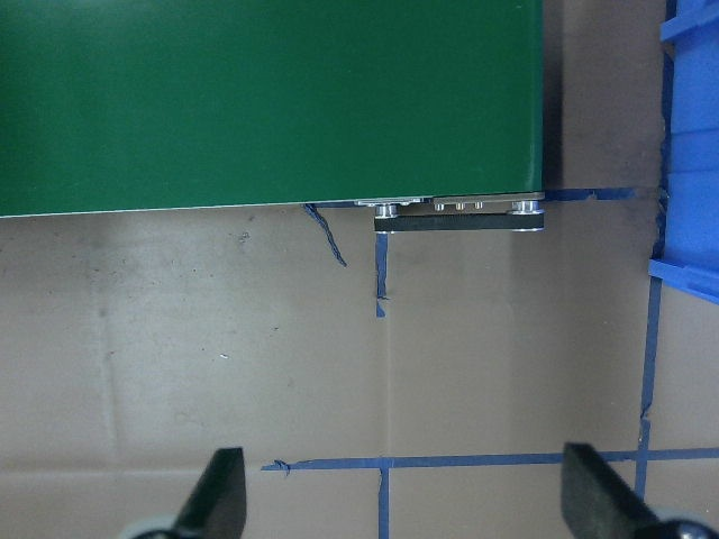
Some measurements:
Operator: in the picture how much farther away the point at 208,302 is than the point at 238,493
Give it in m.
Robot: 0.314 m.
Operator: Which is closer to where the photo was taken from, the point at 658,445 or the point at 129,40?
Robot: The point at 129,40.
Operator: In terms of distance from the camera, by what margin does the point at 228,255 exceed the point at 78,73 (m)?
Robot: 0.091 m.
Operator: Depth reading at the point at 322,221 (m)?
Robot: 0.440 m.
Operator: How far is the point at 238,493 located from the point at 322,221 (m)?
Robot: 0.317 m.
